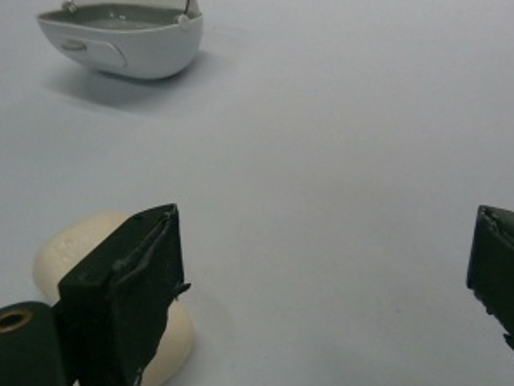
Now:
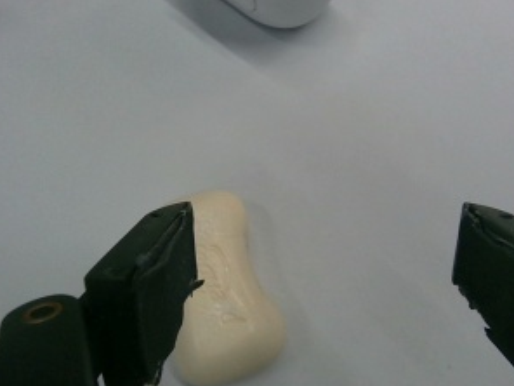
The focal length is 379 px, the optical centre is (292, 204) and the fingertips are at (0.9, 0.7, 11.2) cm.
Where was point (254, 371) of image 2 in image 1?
[173, 375]
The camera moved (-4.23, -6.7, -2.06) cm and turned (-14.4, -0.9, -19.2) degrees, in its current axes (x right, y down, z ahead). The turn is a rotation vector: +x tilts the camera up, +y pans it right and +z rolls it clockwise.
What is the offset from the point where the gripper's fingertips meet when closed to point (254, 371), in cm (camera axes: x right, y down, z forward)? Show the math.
In image 1: (173, 375)
Lens distortion: small
Corrected for the turn = (173, 375) rotated by (14.4, 0.9, 19.2) degrees = (156, 228)
Shift in y = 228 - 371 = -143 px
Pixels from centre = 228 - 204 = 24 px
Depth = (focal length * move down - pixels from centre * move ahead) / shift = (379 * (-6.7) - 24 * (-2.06)) / (-143) = (-2539.3 - (-49.44)) / (-143) = -2489.86 / (-143) = 17.4 cm
Right of the camera = (x - centre x) * depth / focal length = (254 - 292) * 17.4 / 379 = -1.7 cm
Down from the camera = (y - centre y) * depth / focal length = (371 - 204) * 17.4 / 379 = 7.7 cm
Offset = (right, down, depth) - fingertips = (-1.7, 7.7, 17.4) - (0.9, 0.7, 11.2) = (-2.6, 7.0, 6.2) cm
Would the fingertips close on that exact spot? no
